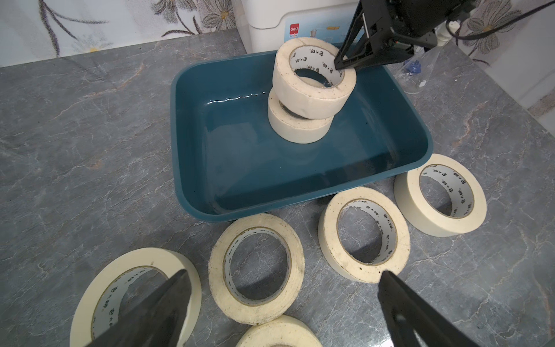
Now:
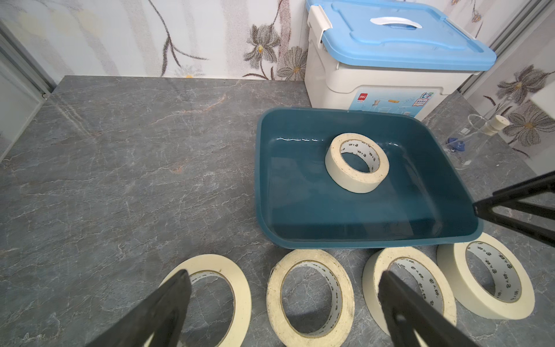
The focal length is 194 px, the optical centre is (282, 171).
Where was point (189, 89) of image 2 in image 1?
[96, 65]
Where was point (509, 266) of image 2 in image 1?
[463, 182]
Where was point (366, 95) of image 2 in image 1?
[298, 26]
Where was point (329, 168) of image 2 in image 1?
[272, 122]
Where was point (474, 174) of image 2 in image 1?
[431, 95]
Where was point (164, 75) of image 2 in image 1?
[60, 54]
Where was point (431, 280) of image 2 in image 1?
[385, 215]
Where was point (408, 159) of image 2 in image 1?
[360, 94]
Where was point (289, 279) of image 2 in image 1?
[240, 251]
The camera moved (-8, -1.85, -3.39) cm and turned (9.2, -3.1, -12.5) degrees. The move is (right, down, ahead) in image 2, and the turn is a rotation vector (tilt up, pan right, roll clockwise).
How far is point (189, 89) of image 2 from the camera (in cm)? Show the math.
In image 1: (96, 65)
Lens distortion: small, but non-square pixels can throw off triangulation
Depth by eye ≈ 47.8 cm
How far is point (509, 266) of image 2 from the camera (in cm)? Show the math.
In image 1: (463, 182)
Lens distortion: small
With the camera's turn undone = (463, 182) rotated by (-9.2, 3.1, 12.5) degrees = (481, 260)
Shift in x = 481 − 509 = -28 px
Pixels from centre = 481 − 282 = 199 px
Depth = (focal length × move right − pixels from centre × move ahead) ÷ shift = (194 × (-8) − 199 × (-3.39)) ÷ (-28) = (-1552 − (-674.61)) ÷ (-28) = -877.39 ÷ (-28) = 31.3 cm
